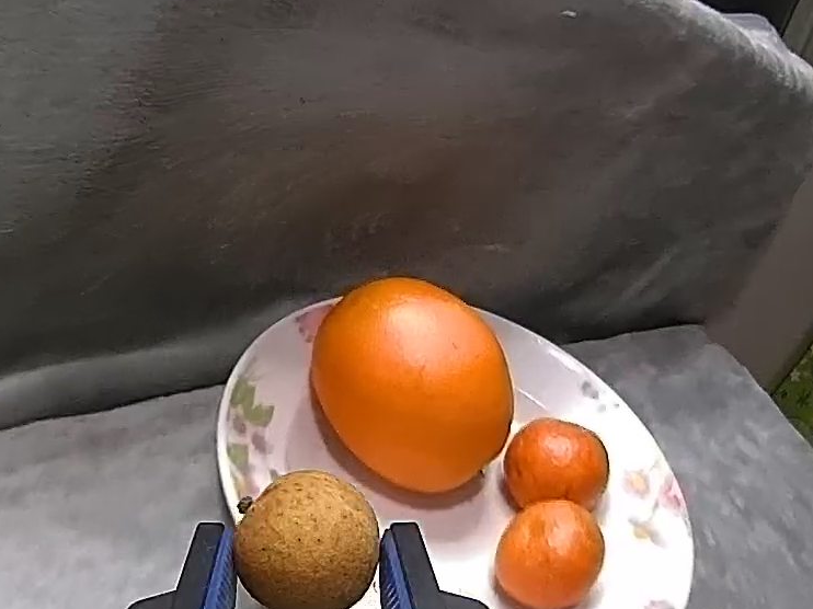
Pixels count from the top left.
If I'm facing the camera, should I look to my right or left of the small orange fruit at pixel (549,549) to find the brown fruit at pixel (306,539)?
Right.

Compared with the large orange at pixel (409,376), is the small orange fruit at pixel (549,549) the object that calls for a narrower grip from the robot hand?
Yes.

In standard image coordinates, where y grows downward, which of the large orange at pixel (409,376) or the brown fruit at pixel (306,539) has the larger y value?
The brown fruit.

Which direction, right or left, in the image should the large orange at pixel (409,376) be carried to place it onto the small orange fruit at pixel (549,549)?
Right.

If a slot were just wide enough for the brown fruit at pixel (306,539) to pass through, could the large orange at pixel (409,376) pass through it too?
No.

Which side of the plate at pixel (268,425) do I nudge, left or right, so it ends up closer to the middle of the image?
Left.

